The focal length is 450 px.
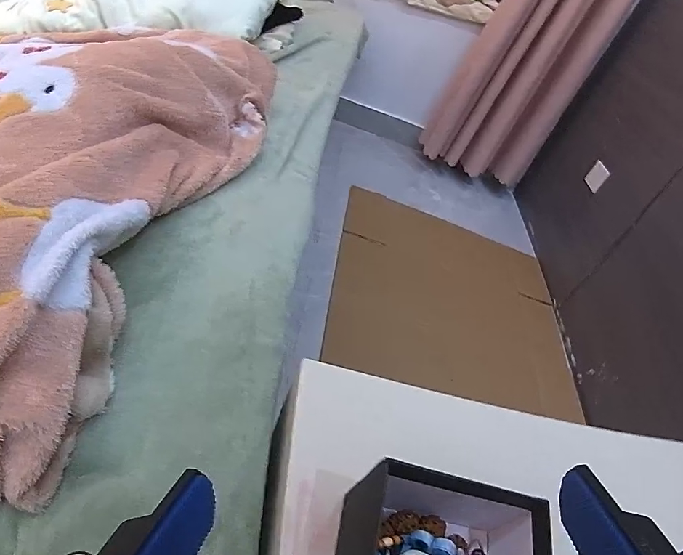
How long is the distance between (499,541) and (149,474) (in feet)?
0.700

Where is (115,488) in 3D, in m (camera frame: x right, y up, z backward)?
(-0.126, -0.107, -0.200)

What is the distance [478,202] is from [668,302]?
34.62 inches

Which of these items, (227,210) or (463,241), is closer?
(227,210)

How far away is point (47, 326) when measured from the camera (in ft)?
0.659

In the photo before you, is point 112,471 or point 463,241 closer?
point 112,471

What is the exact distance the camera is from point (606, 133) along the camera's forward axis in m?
1.248

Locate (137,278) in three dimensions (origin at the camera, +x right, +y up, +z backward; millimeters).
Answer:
(-149, 4, -304)

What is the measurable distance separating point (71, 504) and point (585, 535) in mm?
236

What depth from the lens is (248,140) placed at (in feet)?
1.494

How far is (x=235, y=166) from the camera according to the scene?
42.9cm

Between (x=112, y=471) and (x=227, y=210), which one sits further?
(x=227, y=210)

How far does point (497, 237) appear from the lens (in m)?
1.478

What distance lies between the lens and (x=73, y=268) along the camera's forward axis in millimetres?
224

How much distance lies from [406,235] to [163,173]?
3.284 feet

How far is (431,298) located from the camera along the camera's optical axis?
111.8cm

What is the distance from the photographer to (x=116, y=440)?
219 mm

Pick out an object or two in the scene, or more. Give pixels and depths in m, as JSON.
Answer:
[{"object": "bed", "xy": [211, 288], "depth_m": 0.323}, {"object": "grey floor", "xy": [384, 150], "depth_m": 1.641}]
